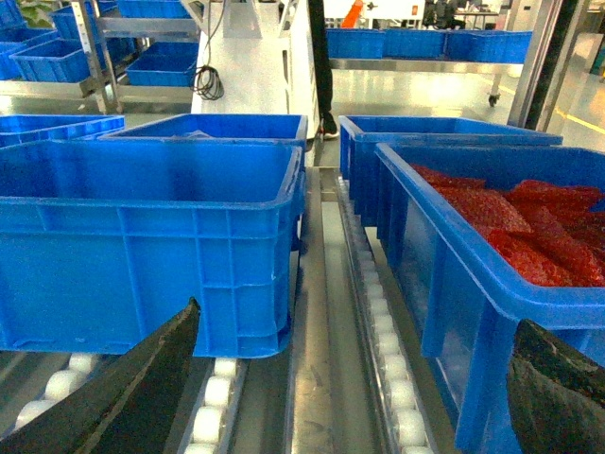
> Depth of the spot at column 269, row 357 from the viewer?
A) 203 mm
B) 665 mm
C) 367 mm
C) 367 mm
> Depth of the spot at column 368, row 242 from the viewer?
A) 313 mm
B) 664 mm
B) 664 mm
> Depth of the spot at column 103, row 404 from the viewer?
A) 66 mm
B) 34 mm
A) 66 mm
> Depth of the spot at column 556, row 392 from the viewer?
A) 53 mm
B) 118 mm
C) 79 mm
C) 79 mm
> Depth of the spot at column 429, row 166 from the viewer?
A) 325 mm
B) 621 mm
B) 621 mm
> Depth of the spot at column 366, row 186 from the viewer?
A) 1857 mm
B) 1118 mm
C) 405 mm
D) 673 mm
D) 673 mm
